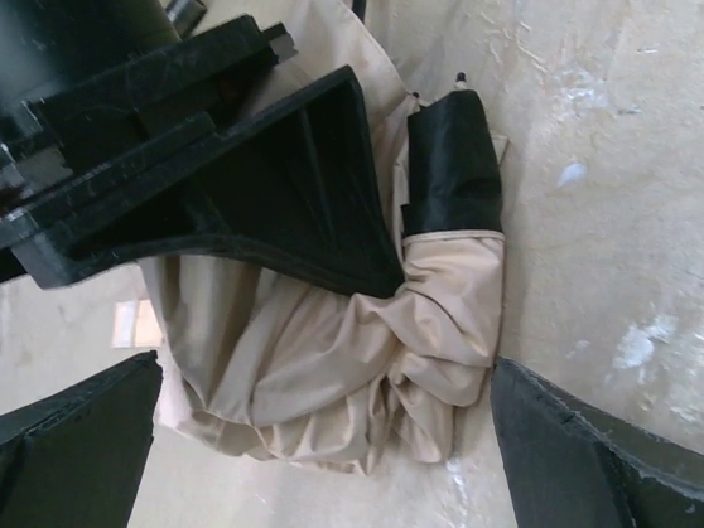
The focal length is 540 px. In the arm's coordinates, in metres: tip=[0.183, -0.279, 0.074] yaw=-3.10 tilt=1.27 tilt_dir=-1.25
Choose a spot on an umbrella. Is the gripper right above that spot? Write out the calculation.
Umbrella: pixel (444, 315)
Where the gripper would land: (403, 383)
Error right in the image ≈ 0.017 m
Error up in the image ≈ 0.019 m
Image right, in the arm's axes = (cos(yaw), sin(yaw)) = (cos(-3.10), sin(-3.10)) = (-0.999, -0.042)
Image up, in the arm's axes = (-sin(yaw), cos(yaw)) = (0.042, -0.999)
Move = error right × image right + error up × image up = 0.017 × (-0.999, -0.042) + 0.019 × (0.042, -0.999) = (-0.016, -0.020) m
Target = tip + move = (0.183, -0.279) + (-0.016, -0.020) = (0.167, -0.299) m
Distance to move = √((-0.016)² + (-0.020)²) = 0.026 m
Lined up (within 0.02 m)? 0.026 ≥ 0.02, so no
